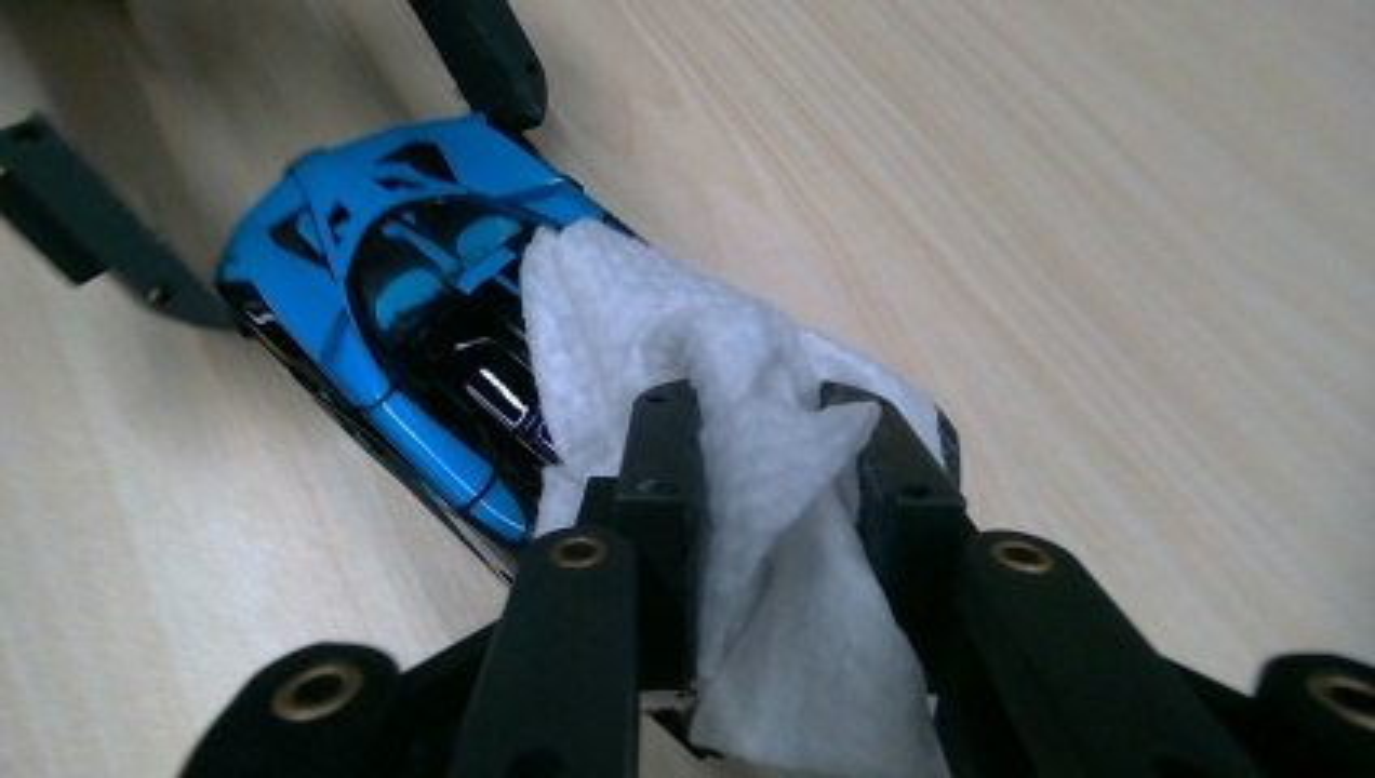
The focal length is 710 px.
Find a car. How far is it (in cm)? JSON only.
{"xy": [371, 267], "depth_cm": 12.6}
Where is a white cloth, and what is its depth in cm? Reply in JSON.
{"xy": [809, 672], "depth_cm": 7.4}
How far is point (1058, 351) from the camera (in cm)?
17.0
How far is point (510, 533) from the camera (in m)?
0.09
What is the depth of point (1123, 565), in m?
0.15
